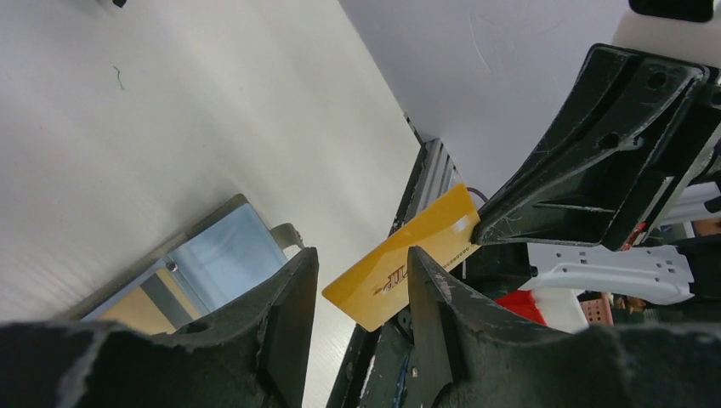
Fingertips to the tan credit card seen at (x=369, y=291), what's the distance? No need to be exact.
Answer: 5 centimeters
